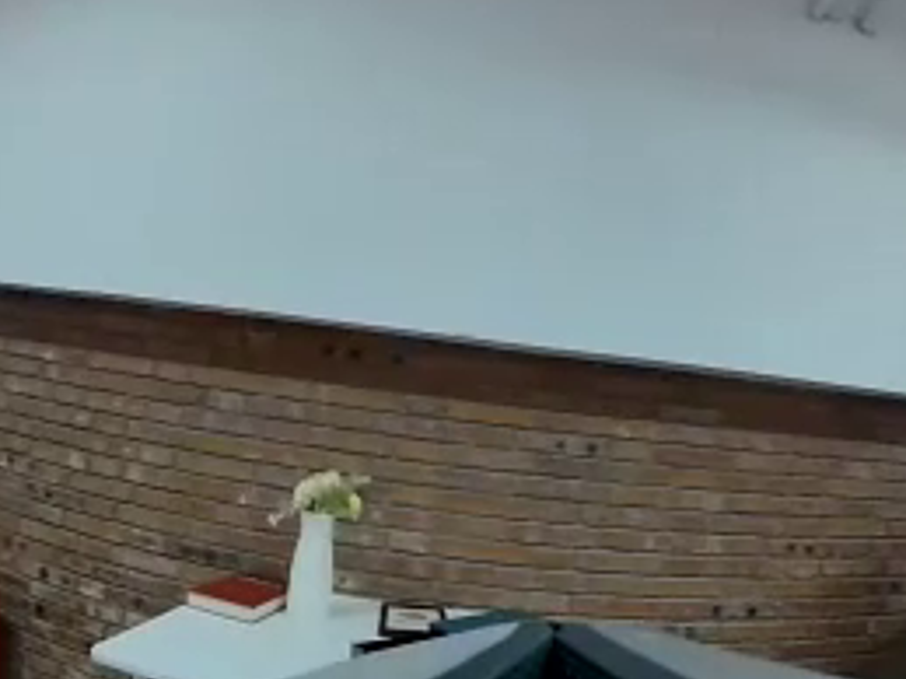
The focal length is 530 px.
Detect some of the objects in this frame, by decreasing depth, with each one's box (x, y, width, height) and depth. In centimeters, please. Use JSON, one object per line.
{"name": "white vase", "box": [287, 511, 49, 112], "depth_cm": 102.3}
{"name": "red book", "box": [185, 578, 102, 45], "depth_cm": 98.0}

